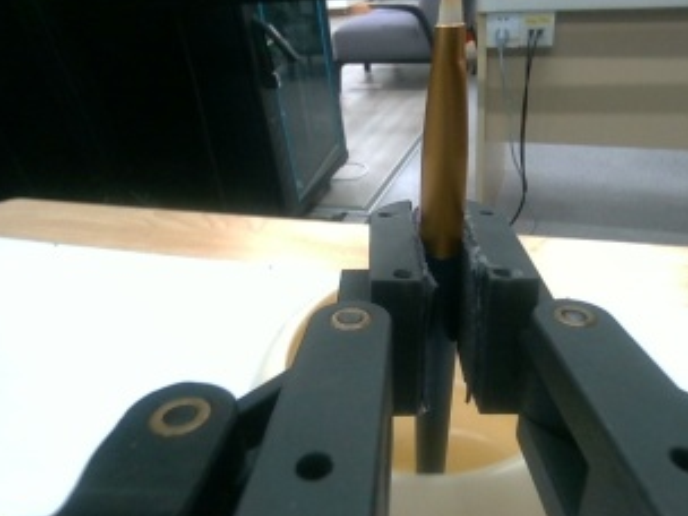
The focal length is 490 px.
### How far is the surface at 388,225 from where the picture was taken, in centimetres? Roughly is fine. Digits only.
10

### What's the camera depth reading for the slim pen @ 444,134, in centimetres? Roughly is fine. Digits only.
9

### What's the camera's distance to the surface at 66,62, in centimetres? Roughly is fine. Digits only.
126

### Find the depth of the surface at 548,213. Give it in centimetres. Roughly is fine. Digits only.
173

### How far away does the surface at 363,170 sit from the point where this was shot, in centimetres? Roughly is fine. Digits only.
220

